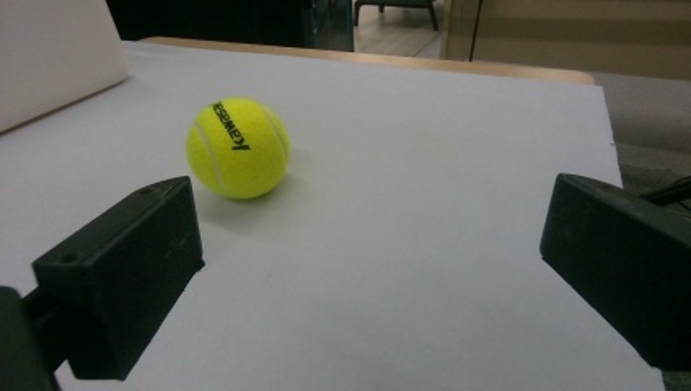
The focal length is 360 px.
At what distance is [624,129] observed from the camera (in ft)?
4.318

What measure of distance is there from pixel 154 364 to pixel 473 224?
0.596 ft

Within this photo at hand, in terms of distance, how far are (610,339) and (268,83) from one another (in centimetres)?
39.3

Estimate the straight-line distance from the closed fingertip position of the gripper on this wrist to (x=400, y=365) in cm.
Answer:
7.7

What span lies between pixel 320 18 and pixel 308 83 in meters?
1.482

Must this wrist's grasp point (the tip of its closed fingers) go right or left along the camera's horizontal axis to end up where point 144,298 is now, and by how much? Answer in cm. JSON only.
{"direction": "left", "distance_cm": 4.8}

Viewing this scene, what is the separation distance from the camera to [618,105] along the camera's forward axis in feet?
4.831

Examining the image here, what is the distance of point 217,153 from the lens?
209mm

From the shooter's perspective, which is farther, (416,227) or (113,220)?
(416,227)

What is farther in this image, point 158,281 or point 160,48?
point 160,48

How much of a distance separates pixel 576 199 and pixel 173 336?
175mm

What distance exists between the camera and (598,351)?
5.80 inches

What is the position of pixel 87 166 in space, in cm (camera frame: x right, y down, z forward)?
(-21.9, -2.4, 29.8)

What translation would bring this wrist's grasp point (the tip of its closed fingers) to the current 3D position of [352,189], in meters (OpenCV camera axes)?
(-0.003, -0.010, 0.136)

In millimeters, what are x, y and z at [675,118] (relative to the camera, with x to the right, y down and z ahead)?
(1273, -297, 1356)

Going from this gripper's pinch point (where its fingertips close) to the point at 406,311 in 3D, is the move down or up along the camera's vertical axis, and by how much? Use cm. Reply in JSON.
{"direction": "down", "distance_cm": 4.9}

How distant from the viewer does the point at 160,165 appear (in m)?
0.294

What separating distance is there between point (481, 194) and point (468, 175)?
2.3 cm

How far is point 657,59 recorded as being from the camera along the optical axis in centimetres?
98.4

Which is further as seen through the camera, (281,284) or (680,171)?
(680,171)

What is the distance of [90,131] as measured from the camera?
0.355m

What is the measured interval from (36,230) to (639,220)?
1.035ft

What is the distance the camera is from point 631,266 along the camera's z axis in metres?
0.068

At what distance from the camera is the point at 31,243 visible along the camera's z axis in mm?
227

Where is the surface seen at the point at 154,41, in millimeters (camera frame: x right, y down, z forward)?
(-376, -303, 693)

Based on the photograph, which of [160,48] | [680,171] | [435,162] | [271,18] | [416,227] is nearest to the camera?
[416,227]

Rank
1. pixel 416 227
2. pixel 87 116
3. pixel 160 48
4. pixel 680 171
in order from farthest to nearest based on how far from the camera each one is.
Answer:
pixel 680 171
pixel 160 48
pixel 87 116
pixel 416 227
